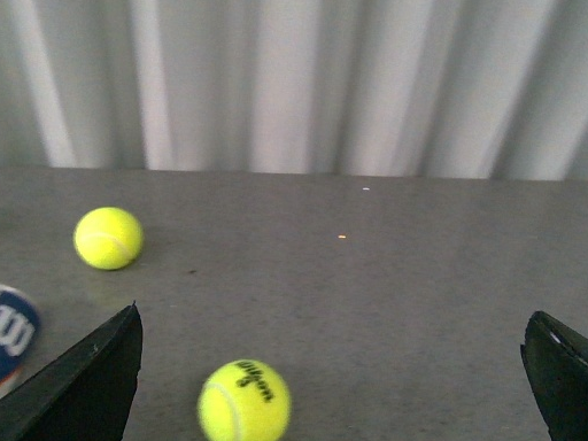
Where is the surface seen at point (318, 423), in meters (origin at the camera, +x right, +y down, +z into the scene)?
(0.020, 0.168, 0.377)

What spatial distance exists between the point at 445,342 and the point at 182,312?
0.877 ft

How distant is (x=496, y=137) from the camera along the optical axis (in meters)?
0.716

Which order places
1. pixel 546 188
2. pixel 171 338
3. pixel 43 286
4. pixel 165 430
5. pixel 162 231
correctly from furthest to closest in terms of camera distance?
pixel 546 188 > pixel 162 231 > pixel 43 286 > pixel 171 338 > pixel 165 430

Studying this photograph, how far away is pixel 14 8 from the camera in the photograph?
21.28 inches

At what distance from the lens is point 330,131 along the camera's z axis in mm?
703

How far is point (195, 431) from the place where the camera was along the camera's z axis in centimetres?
36.1

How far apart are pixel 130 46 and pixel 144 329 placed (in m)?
0.371

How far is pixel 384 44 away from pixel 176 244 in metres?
0.386

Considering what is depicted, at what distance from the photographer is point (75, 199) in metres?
0.604

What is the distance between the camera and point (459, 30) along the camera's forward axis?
24.74 inches

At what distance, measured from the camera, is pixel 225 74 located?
2.073 feet

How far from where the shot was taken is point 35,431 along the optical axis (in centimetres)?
6.5

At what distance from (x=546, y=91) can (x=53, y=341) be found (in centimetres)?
74.7

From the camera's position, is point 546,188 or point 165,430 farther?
point 546,188

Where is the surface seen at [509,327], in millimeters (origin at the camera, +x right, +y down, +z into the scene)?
(230, 115, 490)

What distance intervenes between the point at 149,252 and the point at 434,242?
1.182 feet

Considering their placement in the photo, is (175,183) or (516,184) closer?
(175,183)

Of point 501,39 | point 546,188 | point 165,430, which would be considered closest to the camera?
point 165,430

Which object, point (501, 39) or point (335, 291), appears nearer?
point (335, 291)

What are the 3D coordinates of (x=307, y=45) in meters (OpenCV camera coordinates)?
(0.017, -0.230, 0.599)

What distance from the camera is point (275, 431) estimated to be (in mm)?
324

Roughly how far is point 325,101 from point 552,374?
61.3 centimetres
